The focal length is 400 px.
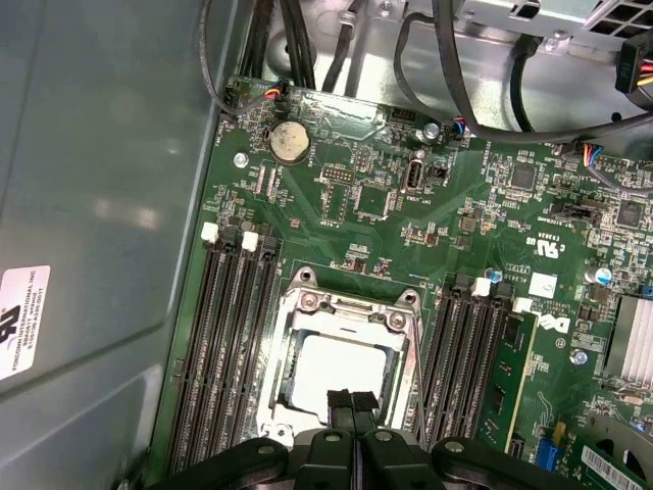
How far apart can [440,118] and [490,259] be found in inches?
3.03

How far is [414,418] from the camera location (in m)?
0.211

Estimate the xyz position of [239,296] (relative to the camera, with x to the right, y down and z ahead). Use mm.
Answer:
(-45, 24, 210)

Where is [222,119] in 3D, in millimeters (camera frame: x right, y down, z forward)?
(-55, -69, 213)

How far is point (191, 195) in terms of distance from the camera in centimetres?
20.7

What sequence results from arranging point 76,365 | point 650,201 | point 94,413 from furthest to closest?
point 650,201 → point 94,413 → point 76,365

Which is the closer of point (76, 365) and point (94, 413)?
point (76, 365)

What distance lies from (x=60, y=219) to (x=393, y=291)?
0.151 m

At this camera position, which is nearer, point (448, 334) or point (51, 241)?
point (51, 241)

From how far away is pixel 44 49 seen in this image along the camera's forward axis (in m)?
0.095

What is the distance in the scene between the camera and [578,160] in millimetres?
208

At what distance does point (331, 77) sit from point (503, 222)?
0.122 metres

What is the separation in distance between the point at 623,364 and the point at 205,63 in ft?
0.802

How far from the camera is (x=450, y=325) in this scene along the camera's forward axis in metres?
0.209

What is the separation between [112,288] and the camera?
0.493ft

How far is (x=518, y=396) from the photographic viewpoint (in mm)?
178

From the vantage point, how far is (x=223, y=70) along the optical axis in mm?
207

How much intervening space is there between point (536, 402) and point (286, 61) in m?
0.230

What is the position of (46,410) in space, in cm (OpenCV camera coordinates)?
(-8.8, 5.1, 12.6)

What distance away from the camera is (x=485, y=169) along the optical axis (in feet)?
0.688

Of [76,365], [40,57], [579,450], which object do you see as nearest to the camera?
[40,57]

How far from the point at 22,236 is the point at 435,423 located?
0.196 m

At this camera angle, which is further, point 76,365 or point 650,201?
point 650,201
